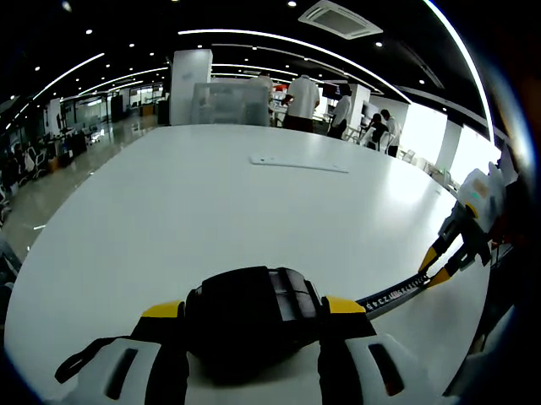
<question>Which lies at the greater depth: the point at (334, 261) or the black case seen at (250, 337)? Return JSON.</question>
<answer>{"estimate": "point at (334, 261)"}</answer>
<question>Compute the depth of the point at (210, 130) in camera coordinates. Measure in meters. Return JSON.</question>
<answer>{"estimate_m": 0.673}</answer>
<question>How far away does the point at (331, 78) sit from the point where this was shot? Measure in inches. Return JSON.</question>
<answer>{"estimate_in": 189.5}</answer>
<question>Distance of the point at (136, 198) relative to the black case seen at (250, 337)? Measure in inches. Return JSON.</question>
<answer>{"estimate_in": 11.6}</answer>
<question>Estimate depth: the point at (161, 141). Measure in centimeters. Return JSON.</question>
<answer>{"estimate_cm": 53.0}</answer>
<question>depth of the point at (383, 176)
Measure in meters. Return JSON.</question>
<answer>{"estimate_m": 0.488}</answer>
